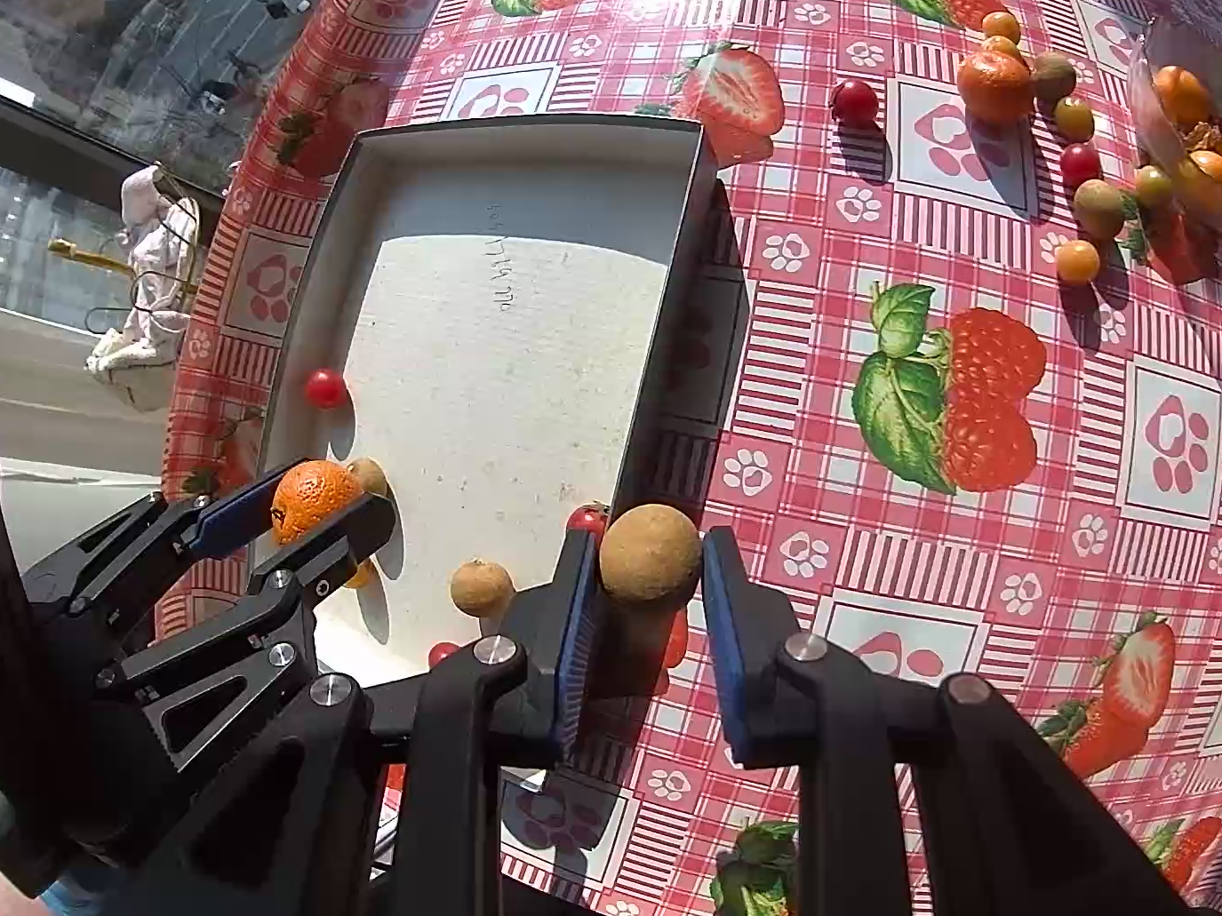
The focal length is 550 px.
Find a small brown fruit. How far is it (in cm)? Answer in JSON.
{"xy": [651, 545], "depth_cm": 11.1}
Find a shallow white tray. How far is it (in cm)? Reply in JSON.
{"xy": [493, 284], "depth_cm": 25.1}
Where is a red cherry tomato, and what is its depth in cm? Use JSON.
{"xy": [326, 389], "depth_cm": 25.8}
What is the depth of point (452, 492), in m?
0.246
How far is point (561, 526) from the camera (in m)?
0.231
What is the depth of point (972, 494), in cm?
19.0
